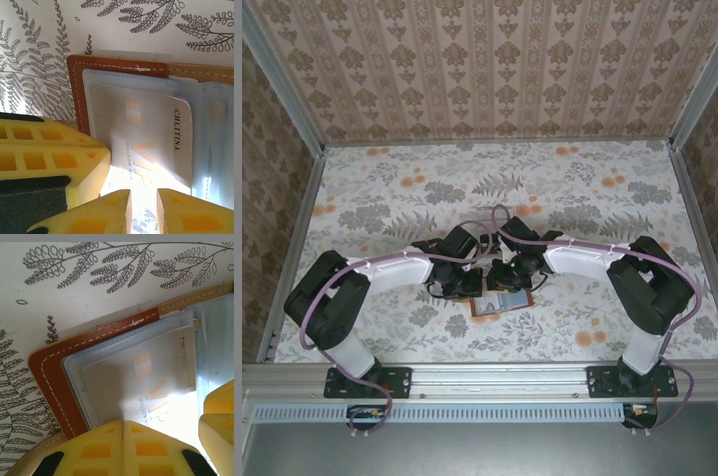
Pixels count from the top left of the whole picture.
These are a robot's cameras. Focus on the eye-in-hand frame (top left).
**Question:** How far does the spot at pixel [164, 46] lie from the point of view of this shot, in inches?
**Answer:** 3.6

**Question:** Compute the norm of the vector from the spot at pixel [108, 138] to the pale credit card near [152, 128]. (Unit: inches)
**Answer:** 1.2

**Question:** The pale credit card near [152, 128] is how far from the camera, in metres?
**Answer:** 0.102

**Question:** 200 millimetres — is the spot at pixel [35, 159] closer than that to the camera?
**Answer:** yes

